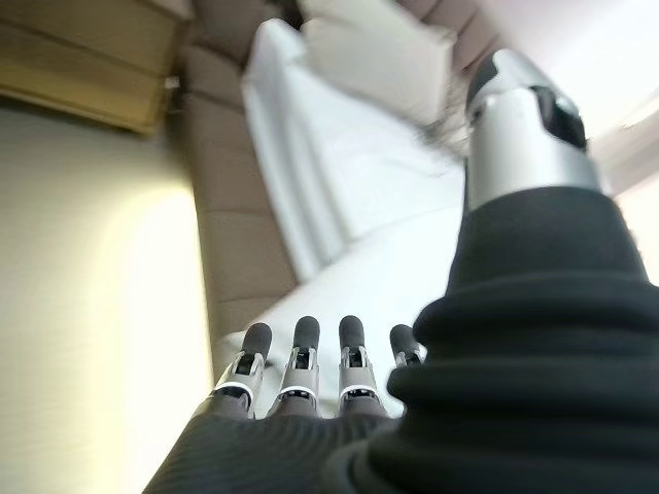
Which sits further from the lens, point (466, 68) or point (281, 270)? Point (466, 68)
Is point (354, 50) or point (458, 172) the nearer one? Point (354, 50)
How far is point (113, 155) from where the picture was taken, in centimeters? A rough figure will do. 78cm
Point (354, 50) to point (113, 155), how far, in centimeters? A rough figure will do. 69cm
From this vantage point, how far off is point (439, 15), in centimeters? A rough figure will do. 116cm
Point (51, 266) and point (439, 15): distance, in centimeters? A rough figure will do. 140cm
